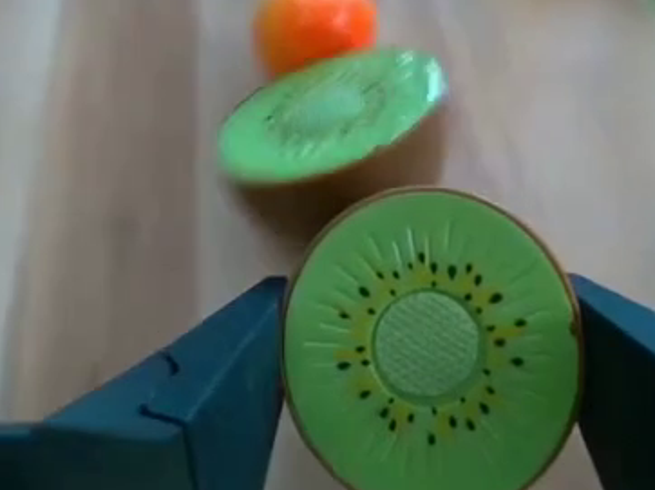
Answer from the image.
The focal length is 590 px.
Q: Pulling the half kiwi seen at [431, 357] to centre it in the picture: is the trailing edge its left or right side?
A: Right
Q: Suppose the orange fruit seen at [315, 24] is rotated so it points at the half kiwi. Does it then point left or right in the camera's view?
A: Right
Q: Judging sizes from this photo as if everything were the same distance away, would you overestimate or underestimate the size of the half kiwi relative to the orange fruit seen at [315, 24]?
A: Overestimate
